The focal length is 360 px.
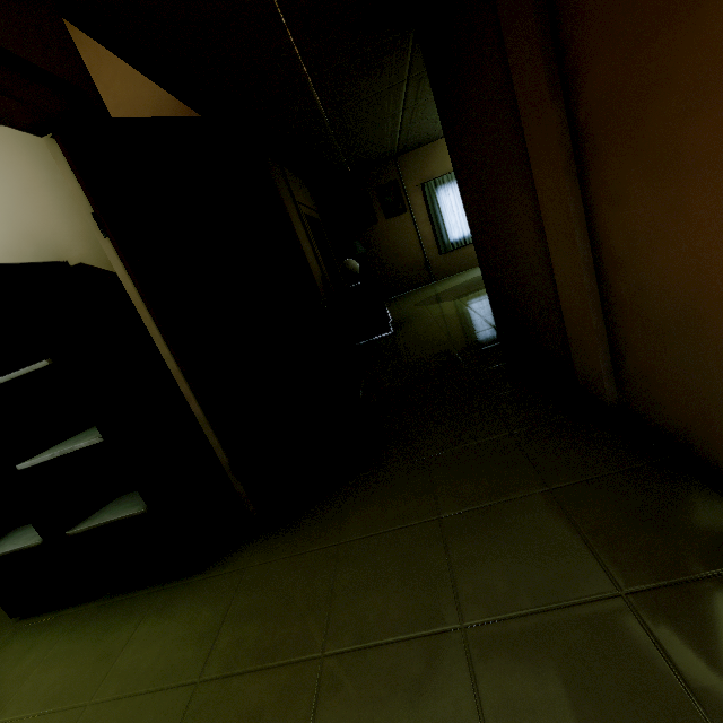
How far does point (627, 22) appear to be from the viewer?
1.03 meters

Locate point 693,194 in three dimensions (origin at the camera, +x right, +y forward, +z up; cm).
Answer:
(93, 101, 47)

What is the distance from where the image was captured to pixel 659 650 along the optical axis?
0.96 m

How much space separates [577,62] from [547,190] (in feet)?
1.63

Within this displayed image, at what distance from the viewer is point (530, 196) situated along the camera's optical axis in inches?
79.4

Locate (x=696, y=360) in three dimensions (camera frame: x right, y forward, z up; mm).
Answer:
(1118, 1207, 2)

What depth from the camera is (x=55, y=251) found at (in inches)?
70.3

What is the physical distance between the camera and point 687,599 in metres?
1.04

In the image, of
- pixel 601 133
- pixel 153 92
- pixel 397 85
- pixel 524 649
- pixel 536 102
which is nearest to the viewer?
pixel 524 649

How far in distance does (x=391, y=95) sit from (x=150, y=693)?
552 centimetres

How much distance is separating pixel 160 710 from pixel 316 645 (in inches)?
23.6

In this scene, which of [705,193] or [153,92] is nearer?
[705,193]

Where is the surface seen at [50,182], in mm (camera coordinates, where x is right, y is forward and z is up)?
(-1455, 1689, 837)

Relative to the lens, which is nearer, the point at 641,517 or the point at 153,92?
the point at 641,517

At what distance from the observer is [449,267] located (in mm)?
8422

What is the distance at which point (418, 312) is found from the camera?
6.02 m

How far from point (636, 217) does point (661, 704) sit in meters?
1.40

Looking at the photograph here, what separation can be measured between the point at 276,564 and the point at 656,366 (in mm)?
1885

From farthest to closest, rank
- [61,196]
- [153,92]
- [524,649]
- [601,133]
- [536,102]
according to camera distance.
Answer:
1. [153,92]
2. [61,196]
3. [536,102]
4. [601,133]
5. [524,649]

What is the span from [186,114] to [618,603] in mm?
5991

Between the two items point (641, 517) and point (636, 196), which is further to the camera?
point (641, 517)

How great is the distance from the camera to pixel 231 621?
1.54 metres

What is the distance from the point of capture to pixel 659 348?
1.37 metres
